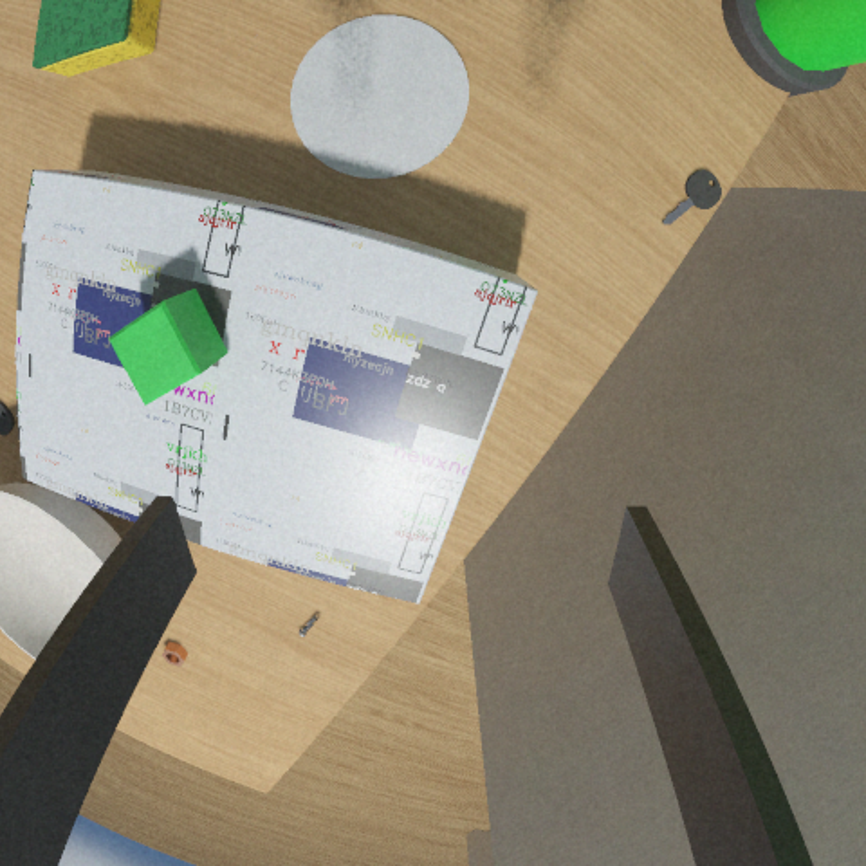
<question>Relative to the hand, does the key near x=0, y=421 fall on the left or right?</question>
<answer>The key near x=0, y=421? left.</answer>
<question>Relative to the hand, does the block near x=168, y=345 fall on the left or right?</question>
<answer>The block near x=168, y=345? left.</answer>
<question>Relative to the hand, does the box near x=298, y=390 fall on the left or right?</question>
<answer>The box near x=298, y=390? left.</answer>
<question>Relative to the hand, does the bowl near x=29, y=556 fall on the left or right?</question>
<answer>The bowl? left.</answer>
<question>Relative to the hand, does the coaster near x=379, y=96 fall on the left or right?</question>
<answer>The coaster? left.</answer>
